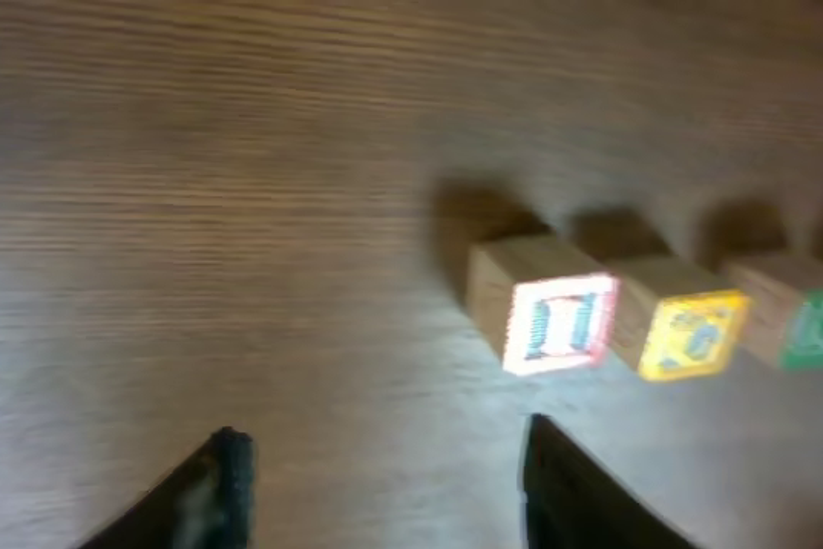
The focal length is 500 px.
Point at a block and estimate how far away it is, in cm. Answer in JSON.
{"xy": [541, 289], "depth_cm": 13.7}
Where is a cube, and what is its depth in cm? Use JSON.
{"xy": [803, 324], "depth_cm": 16.3}
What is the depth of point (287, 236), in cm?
14.6
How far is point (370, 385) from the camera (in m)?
0.18
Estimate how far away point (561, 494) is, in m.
0.07
